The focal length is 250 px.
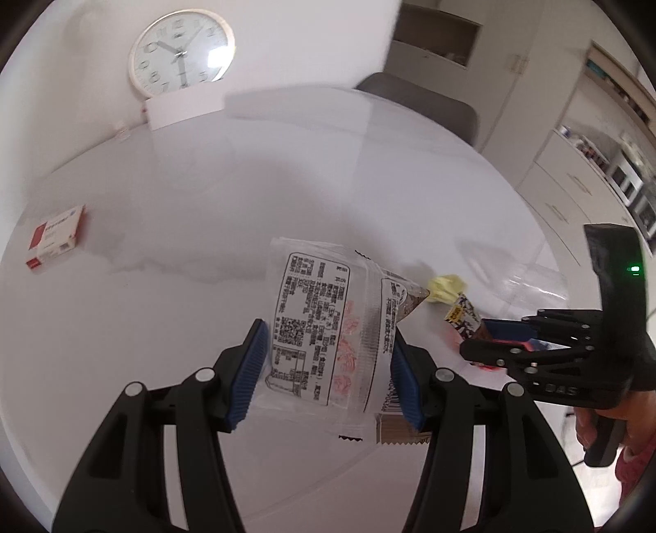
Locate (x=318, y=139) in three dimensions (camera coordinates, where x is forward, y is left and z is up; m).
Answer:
(0.448, 0.012, 0.249)

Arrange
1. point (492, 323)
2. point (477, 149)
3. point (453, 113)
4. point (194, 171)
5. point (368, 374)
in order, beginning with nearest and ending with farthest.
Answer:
point (368, 374)
point (492, 323)
point (194, 171)
point (453, 113)
point (477, 149)

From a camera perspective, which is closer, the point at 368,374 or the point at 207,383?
the point at 207,383

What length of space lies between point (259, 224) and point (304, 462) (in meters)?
0.263

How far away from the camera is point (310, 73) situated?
634mm

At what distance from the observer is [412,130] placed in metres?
0.574

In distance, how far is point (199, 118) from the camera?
0.463 m

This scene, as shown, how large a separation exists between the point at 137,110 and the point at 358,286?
0.686 metres

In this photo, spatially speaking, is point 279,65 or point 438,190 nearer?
point 438,190

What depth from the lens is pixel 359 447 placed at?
179 millimetres

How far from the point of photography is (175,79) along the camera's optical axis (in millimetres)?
389

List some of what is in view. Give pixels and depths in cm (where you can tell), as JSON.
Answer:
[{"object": "clear plastic wrapper", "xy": [324, 312]}, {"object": "white round table", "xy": [185, 308], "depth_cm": 22.6}, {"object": "packet", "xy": [463, 316], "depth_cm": 16.9}, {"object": "clock", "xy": [181, 53]}, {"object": "grey chair", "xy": [418, 103], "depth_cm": 71.5}, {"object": "brown wrapper", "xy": [407, 304]}]

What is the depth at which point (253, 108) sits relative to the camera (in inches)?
20.05

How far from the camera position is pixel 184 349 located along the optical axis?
203 millimetres

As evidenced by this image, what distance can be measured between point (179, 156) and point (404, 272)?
41.8 centimetres

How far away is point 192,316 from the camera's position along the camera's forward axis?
22.3 centimetres

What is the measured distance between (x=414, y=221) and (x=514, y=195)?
1.336 ft

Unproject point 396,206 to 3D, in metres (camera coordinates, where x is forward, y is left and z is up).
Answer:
(0.364, -0.108, 0.092)
